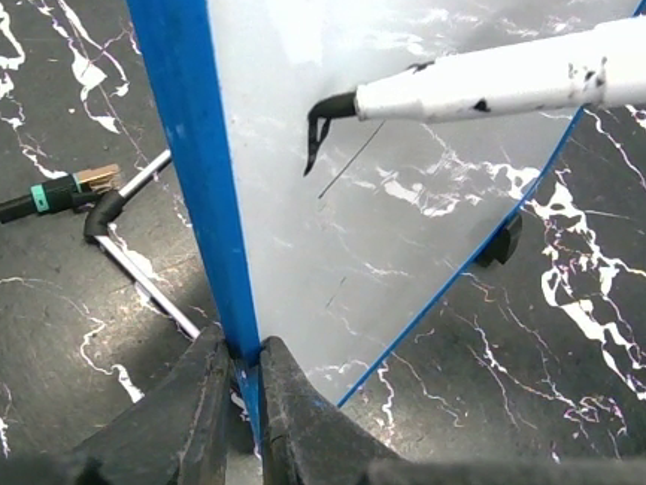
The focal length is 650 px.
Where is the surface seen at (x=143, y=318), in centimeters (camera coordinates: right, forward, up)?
(-8.7, 30.5, -3.7)

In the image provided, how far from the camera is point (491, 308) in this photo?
36.6 centimetres

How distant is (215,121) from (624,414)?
0.37 meters

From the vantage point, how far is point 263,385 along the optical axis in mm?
114

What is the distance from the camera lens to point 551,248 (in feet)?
1.27

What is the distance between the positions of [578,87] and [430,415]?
282 millimetres

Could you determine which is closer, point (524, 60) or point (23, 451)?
point (524, 60)

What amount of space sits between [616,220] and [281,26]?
38.3cm

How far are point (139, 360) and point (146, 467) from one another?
24.3 cm

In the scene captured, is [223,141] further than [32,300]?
No

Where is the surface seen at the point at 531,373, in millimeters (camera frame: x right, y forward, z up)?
(113, 364, -72)

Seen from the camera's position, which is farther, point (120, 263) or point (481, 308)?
point (481, 308)

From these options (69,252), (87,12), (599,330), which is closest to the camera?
(69,252)

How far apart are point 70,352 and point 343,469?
9.89 inches

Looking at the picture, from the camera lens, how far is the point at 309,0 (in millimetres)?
71

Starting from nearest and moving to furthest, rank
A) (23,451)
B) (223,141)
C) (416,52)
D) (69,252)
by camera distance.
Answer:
(223,141), (416,52), (23,451), (69,252)

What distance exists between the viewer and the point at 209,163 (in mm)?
72

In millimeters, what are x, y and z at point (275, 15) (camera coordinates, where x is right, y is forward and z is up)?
(-5, 67, 23)

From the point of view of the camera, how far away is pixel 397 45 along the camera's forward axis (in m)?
0.10

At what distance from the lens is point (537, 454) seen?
0.35m

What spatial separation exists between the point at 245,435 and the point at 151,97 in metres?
0.18

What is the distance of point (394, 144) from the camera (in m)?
0.13

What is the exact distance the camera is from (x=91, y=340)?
295mm
